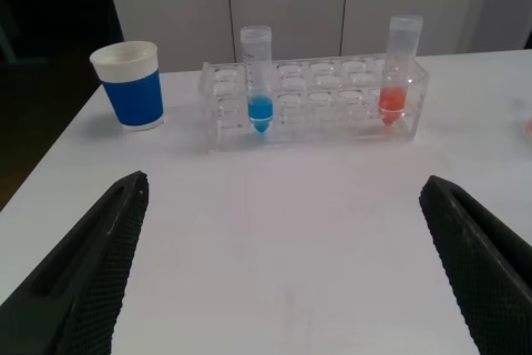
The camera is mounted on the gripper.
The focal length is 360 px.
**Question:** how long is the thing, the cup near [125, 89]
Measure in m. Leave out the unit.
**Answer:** 0.109

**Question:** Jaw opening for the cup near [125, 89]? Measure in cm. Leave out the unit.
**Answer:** 6.3

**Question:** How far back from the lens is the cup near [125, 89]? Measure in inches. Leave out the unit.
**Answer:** 16.4

